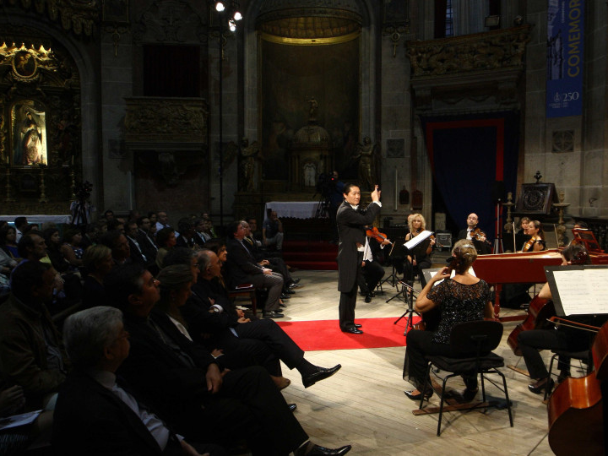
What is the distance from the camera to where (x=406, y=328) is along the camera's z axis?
6129 mm

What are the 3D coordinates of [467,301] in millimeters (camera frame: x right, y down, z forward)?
(1168, 522, 3788)

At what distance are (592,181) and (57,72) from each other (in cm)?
1244

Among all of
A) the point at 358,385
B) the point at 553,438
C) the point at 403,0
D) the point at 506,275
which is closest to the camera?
the point at 553,438

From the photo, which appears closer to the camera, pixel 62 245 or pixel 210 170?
pixel 62 245

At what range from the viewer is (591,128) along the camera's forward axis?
1024cm

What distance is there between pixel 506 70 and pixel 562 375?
870 cm

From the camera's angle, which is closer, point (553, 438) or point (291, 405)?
point (553, 438)

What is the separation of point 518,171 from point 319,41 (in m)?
6.36

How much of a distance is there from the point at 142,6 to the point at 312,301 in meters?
9.25

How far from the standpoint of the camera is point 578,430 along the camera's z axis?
8.59ft

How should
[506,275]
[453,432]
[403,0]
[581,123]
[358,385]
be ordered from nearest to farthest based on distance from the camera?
[453,432] → [358,385] → [506,275] → [581,123] → [403,0]

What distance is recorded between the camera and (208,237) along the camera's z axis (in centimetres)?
971

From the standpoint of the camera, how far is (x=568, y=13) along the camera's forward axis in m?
10.3

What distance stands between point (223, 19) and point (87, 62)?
11.2 feet

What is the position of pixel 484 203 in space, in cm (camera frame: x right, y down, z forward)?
(415, -57, 1218)

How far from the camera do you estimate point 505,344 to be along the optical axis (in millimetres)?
5687

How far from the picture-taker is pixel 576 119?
10.4 metres

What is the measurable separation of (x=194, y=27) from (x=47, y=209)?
574cm

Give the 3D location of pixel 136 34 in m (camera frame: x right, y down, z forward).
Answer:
(-4.05, -4.70, 13.31)

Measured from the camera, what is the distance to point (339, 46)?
14438 mm

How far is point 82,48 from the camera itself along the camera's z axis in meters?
13.2

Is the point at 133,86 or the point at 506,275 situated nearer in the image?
the point at 506,275
